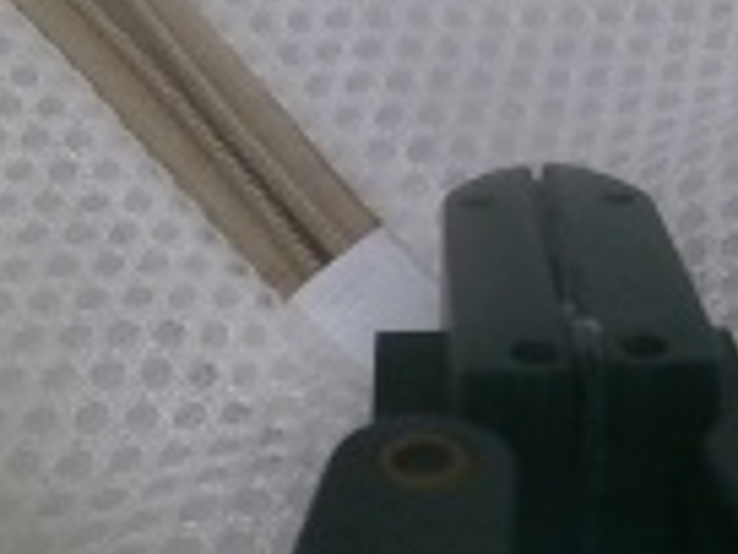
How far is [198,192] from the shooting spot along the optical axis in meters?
0.103

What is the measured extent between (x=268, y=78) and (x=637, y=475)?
54 mm

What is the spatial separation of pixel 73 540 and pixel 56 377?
0.042 ft

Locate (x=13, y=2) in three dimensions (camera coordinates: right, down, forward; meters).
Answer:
(-0.037, -0.029, 0.123)

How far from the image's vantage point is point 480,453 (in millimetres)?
68

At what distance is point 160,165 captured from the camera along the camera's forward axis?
105mm

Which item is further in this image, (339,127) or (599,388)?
(339,127)

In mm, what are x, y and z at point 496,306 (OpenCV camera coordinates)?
(9, 2, 79)

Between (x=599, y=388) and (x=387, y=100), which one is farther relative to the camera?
(x=387, y=100)

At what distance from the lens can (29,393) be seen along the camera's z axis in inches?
3.77

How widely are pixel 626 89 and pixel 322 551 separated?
6.2 centimetres

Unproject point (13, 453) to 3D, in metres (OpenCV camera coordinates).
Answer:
(-0.028, 0.014, 0.095)

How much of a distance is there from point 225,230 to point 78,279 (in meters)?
0.013

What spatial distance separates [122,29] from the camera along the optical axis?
0.395 ft

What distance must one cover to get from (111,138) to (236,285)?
20 millimetres

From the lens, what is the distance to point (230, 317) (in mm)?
96

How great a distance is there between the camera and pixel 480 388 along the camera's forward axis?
0.241ft

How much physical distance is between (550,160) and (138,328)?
3.8 centimetres

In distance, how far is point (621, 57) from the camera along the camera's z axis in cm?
11.2

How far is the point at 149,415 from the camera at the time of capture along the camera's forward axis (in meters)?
0.095

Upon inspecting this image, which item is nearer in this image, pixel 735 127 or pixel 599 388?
pixel 599 388
